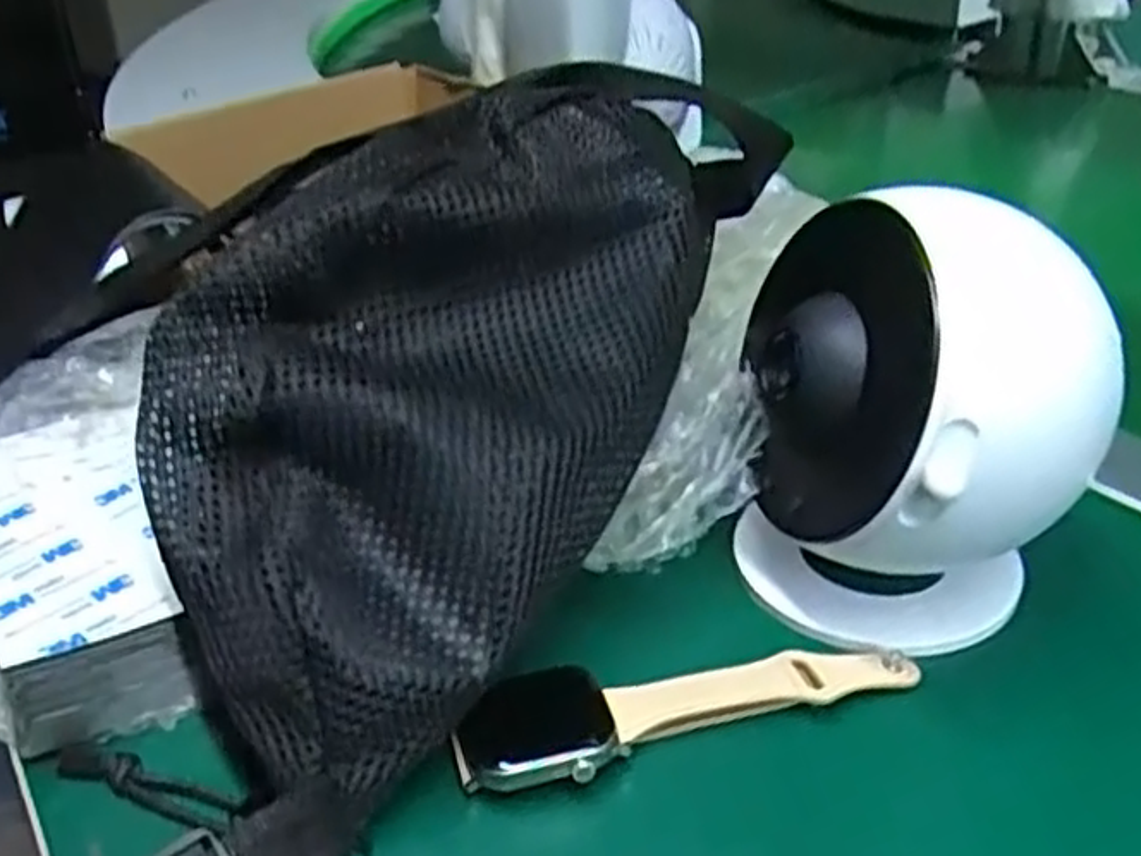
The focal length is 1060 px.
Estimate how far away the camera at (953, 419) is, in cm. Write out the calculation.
Edges: (929, 184), (929, 656)
Actual size ≈ 13.4 cm
Size in the image = 656 - 184 = 472 px
Distance from the camera = focal length × actual size / size in the image = 1060 × 13.4 / 472 = 30.1 cm
